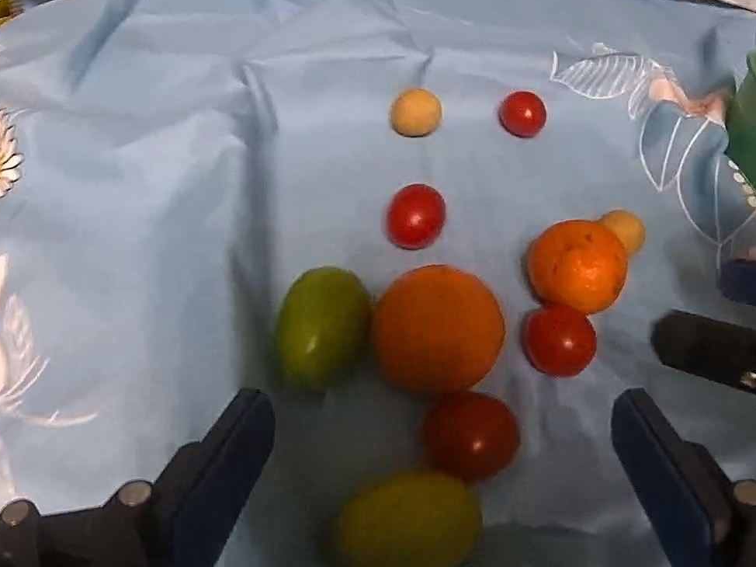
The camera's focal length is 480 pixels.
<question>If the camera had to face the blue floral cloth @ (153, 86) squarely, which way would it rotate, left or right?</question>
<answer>left</answer>
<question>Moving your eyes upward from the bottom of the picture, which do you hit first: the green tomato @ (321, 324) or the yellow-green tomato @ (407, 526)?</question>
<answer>the yellow-green tomato</answer>
